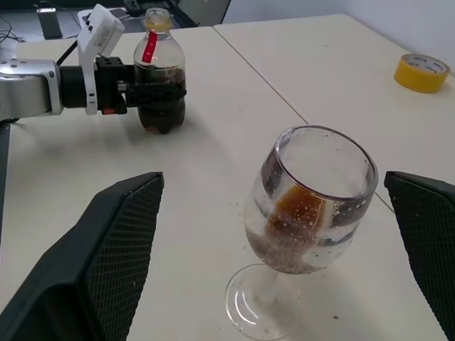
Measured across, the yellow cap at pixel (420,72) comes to 8.0 centimetres.
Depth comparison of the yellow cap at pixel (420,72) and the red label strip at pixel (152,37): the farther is the yellow cap.
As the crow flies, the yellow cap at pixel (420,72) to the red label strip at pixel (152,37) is 45.5 centimetres.
